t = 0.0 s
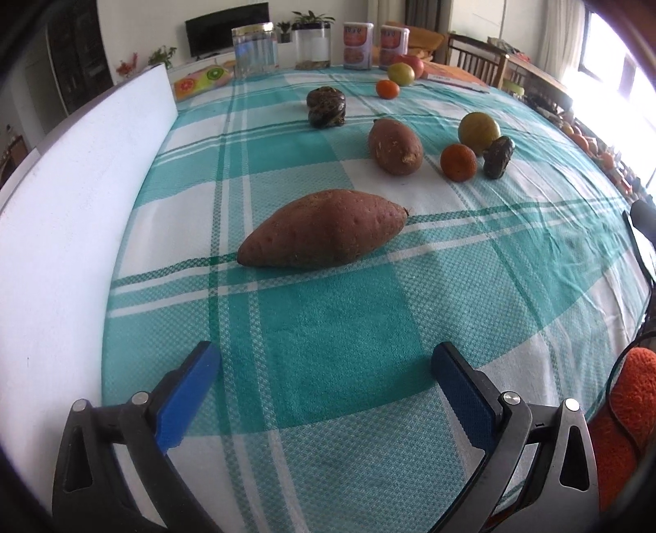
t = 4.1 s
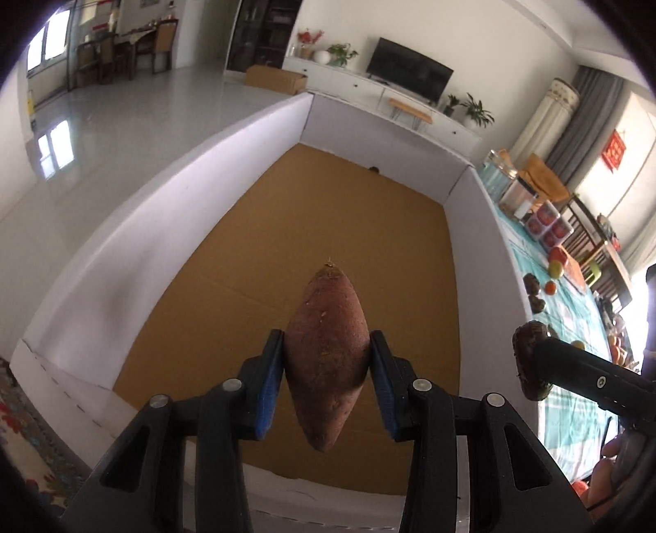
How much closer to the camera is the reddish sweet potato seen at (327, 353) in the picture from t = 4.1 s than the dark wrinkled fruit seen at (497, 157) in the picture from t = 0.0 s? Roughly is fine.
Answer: 0.08 metres
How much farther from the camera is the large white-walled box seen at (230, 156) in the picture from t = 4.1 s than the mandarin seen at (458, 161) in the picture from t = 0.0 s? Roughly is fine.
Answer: 0.03 metres
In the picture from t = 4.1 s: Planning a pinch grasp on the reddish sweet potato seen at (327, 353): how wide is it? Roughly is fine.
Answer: 0.03 metres
